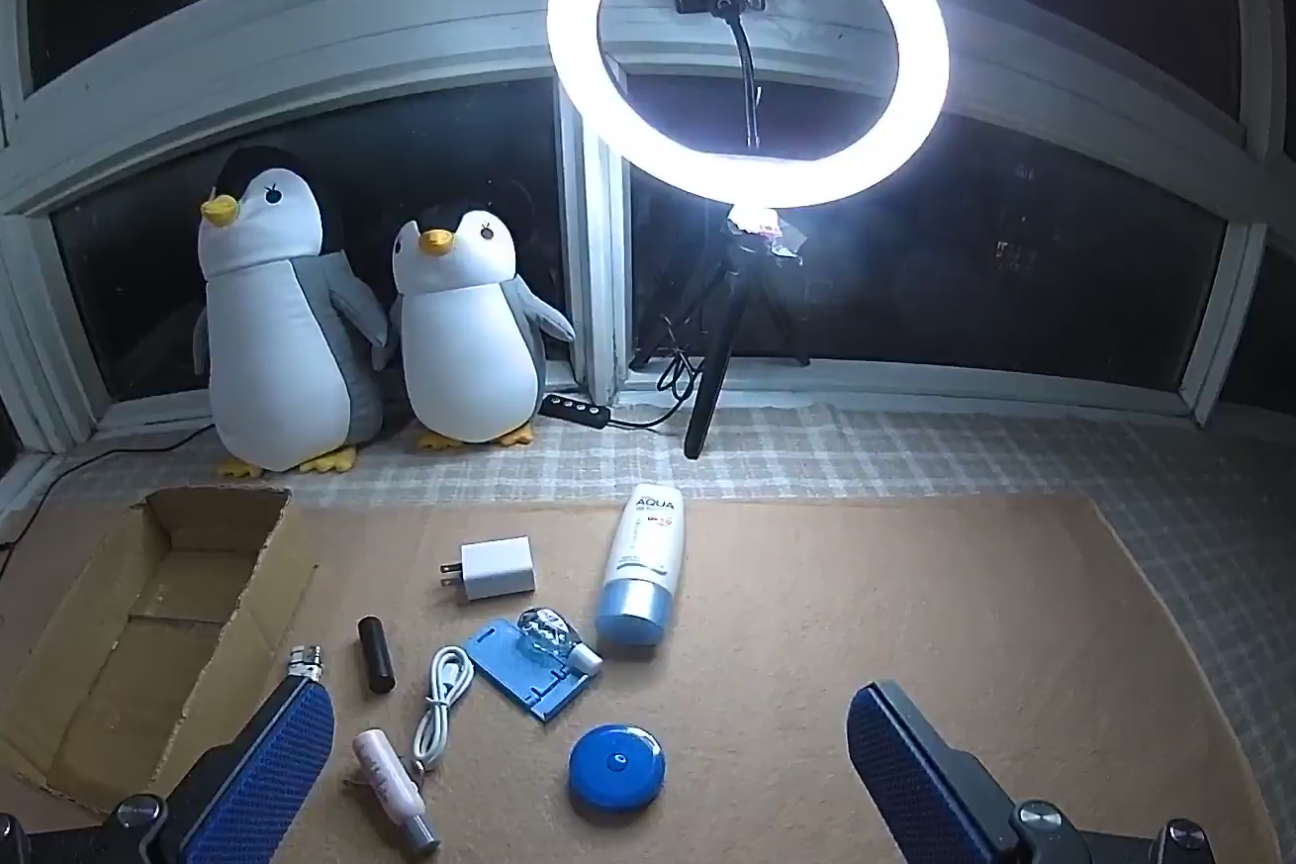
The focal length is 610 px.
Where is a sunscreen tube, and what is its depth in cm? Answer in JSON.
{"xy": [647, 548], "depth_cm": 39.7}
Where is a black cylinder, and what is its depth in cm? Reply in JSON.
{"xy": [373, 637], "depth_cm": 36.3}
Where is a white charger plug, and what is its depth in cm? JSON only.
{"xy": [488, 570], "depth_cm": 39.5}
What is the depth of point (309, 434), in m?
0.50
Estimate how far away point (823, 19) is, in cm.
33.9
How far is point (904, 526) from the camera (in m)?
0.44
